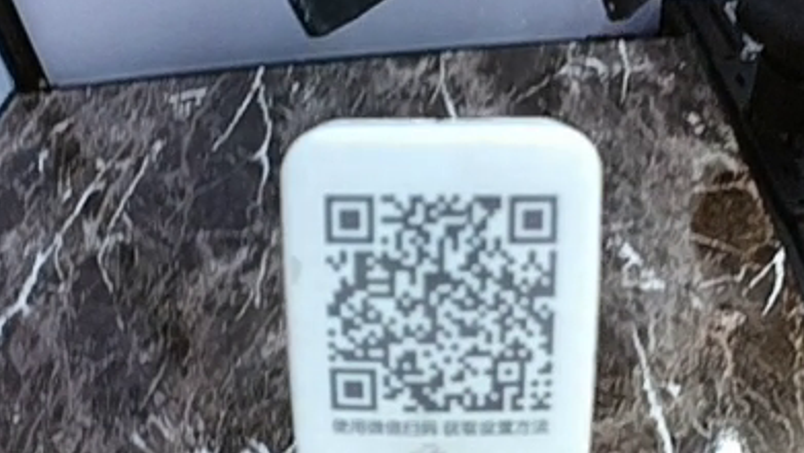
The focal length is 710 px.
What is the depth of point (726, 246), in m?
0.450
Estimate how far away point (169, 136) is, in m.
0.602
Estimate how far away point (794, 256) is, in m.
0.435
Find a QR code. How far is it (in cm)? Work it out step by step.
Pixel: (447, 281)
Edge pixels: (327, 306), (554, 306)
Span in pixels = 554 - 327 = 227 px
Real span ≈ 2.5 cm
Distance = focal length · real span / span in pixels = 710 · 2.5 / 227 = 7.8 cm
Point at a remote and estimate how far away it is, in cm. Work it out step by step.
Pixel: (441, 239)
Edge pixels: (290, 372), (593, 372)
Span in pixels = 593 - 290 = 303 px
Real span ≈ 3.5 cm
Distance = focal length · real span / span in pixels = 710 · 3.5 / 303 = 8.2 cm
